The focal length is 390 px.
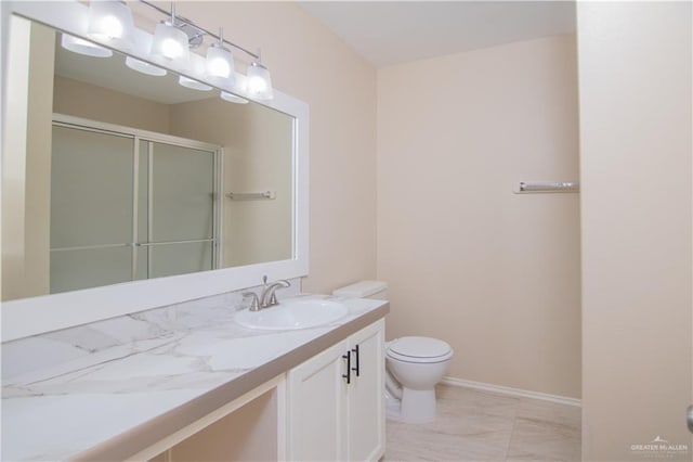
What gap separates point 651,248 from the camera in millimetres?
1507

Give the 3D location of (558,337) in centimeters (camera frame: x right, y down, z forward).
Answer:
(139, 70, 260)

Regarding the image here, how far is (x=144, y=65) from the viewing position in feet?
4.63

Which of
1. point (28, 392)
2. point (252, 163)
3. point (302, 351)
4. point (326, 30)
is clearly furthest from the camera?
point (326, 30)

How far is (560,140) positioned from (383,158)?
4.05ft

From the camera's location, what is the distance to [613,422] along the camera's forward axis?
1560mm

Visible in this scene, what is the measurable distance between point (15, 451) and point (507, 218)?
8.81ft

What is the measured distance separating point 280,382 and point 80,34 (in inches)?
49.2

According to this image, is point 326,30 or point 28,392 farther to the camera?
point 326,30

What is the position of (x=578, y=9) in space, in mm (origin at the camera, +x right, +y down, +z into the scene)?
(933, -890, 1587)

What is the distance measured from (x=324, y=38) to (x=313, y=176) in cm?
87

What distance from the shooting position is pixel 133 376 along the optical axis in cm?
105

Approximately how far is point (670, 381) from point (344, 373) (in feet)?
4.03

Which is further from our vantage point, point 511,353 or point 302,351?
point 511,353

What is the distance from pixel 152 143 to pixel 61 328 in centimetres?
69

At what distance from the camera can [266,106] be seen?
1975mm

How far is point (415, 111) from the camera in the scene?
9.87 ft

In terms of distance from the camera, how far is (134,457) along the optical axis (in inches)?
32.6

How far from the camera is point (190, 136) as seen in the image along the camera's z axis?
5.34 feet

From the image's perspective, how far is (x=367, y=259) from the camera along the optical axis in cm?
301

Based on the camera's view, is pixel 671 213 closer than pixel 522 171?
Yes

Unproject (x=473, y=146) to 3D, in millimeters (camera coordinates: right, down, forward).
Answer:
(910, -600, 2824)

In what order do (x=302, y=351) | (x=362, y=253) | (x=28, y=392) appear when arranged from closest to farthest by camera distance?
1. (x=28, y=392)
2. (x=302, y=351)
3. (x=362, y=253)
